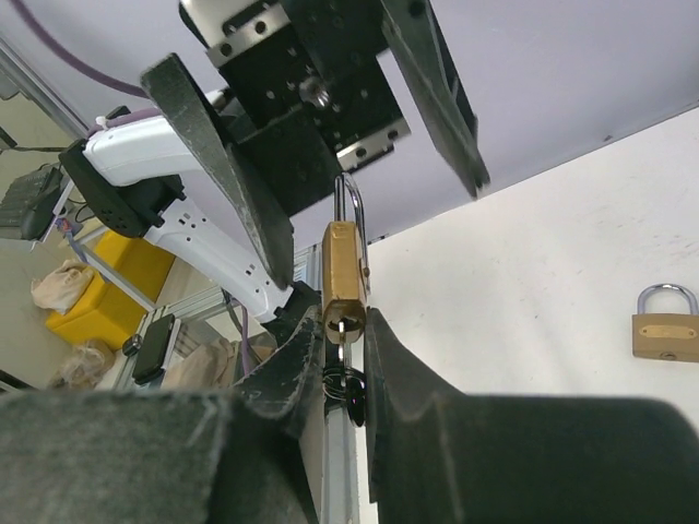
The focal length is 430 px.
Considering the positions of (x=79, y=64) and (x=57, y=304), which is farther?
(x=57, y=304)

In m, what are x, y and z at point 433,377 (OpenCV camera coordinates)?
(0.017, 0.023, 0.087)

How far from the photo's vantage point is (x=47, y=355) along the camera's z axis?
2452mm

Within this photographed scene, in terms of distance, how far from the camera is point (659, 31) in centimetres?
68.0

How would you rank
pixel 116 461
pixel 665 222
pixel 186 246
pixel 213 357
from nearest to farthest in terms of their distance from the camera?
pixel 116 461 → pixel 186 246 → pixel 665 222 → pixel 213 357

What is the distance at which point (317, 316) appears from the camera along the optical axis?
0.130 metres

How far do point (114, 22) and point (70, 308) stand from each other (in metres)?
2.314

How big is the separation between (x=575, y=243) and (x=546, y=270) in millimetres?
60

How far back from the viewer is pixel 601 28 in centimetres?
67.4

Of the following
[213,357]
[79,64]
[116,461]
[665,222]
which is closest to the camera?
[116,461]

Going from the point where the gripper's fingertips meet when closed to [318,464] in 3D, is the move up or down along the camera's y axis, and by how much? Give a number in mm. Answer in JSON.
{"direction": "down", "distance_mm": 23}

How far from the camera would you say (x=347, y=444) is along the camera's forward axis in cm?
56.2

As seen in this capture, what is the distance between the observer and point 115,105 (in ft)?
2.343

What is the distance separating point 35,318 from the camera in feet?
8.063

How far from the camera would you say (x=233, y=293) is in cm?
56.6

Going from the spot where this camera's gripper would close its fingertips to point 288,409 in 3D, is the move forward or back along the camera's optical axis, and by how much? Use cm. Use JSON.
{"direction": "back", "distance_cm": 8.8}

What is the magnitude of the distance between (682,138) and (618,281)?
0.298m

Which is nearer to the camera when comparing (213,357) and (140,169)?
(140,169)

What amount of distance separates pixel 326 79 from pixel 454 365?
0.445 meters

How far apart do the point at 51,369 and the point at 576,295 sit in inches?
111.95

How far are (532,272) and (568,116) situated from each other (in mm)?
352

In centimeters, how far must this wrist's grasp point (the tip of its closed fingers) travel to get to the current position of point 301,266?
75.6

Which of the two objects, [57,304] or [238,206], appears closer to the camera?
[238,206]

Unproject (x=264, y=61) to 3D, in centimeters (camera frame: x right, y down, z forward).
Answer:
(-4.4, -10.4, 21.5)

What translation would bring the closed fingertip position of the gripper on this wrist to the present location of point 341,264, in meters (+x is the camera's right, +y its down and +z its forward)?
(-0.001, -0.018, -0.033)

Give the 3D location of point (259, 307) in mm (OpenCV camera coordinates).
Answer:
(-123, 57, 571)

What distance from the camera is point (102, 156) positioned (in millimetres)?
431
